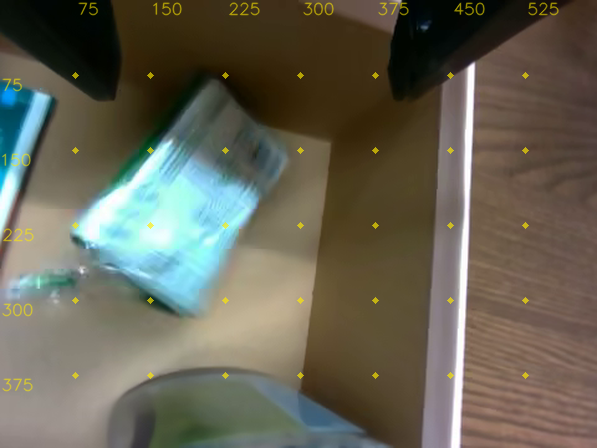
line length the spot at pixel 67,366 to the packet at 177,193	3 inches.
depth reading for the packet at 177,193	6 inches.
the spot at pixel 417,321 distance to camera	5 inches.
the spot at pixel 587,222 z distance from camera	11 inches.
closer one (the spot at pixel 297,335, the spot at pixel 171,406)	The spot at pixel 171,406.
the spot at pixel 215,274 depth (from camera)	7 inches.
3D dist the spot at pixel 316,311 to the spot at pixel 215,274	2 inches.
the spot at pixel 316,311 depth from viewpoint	8 inches.
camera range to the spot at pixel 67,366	6 inches.
